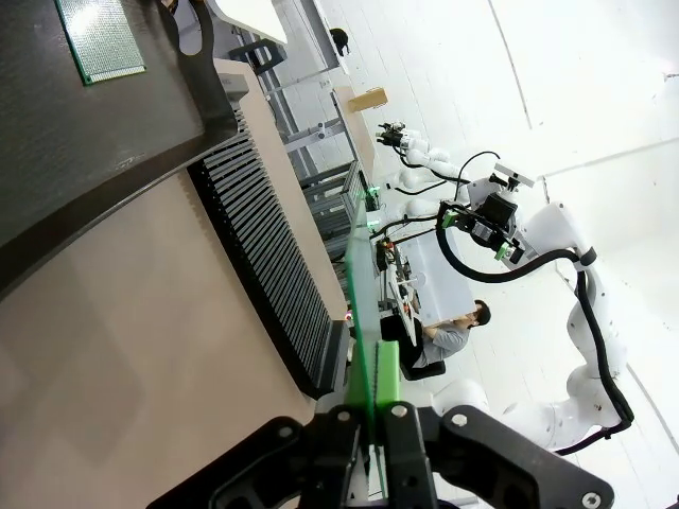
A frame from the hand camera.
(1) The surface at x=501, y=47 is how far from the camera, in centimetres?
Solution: Around 330 cm.
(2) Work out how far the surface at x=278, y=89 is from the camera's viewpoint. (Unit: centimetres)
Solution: 320 cm from the camera.
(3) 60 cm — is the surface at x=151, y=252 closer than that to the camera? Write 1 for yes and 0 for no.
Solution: 1
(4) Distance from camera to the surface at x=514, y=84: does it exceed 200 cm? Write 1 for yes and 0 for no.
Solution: 1
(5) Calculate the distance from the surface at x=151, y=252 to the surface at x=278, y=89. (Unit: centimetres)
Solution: Roughly 329 cm in a straight line.
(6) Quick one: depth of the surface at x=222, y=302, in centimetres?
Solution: I'd say 41 cm.
